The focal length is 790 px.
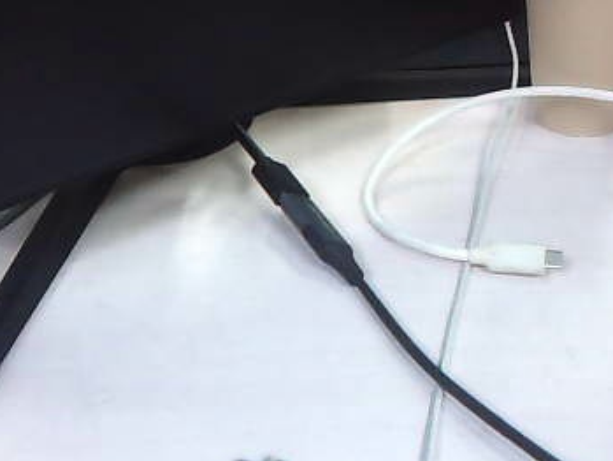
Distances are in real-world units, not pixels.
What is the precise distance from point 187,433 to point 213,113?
0.492ft

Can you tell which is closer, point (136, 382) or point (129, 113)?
point (136, 382)

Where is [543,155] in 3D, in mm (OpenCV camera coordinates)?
(126, -39, 416)

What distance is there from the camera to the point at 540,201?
38.4 centimetres

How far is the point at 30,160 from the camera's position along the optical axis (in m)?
0.340

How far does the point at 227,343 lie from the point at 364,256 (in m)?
0.076

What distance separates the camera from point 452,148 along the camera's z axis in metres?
0.432

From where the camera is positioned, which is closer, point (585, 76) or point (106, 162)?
point (106, 162)

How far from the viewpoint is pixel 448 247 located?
35.6cm

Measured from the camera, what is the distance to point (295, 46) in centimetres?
37.7

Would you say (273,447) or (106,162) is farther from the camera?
(106,162)

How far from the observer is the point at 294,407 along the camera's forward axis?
0.299 metres

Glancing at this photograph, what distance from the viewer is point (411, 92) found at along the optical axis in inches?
18.88

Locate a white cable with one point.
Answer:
[517,259]

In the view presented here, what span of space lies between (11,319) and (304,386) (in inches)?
5.31

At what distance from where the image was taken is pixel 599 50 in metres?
0.397

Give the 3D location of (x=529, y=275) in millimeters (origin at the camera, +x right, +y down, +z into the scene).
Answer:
(96, 19, 341)

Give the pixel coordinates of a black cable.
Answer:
(346, 254)

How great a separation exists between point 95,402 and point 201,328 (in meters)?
0.050
